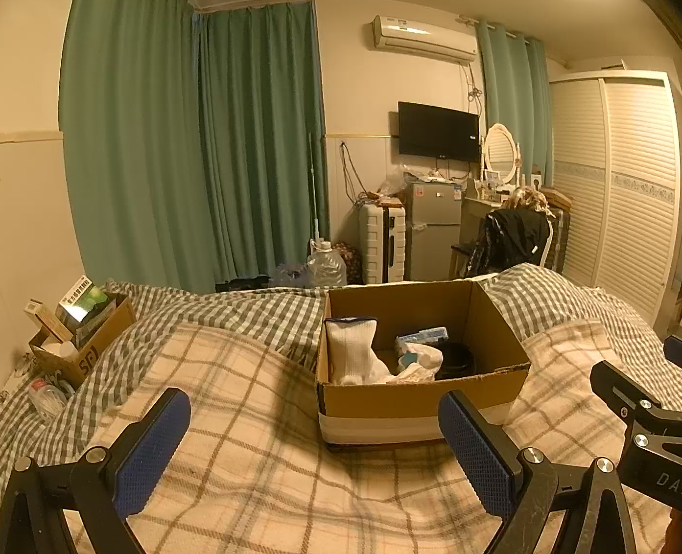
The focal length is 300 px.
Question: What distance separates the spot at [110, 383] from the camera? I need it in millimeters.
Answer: Depth: 295 millimeters.

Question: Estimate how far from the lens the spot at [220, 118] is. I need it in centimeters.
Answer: The spot at [220, 118] sits about 195.8 centimeters away.

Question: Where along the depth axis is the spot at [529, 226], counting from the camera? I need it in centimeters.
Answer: About 129.5 centimeters from the camera.

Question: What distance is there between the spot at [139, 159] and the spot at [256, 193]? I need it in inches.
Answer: Somewhere around 46.7 inches.

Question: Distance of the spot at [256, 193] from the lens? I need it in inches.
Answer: Somewhere near 87.0 inches.

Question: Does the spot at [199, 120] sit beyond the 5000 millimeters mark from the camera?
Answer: No.

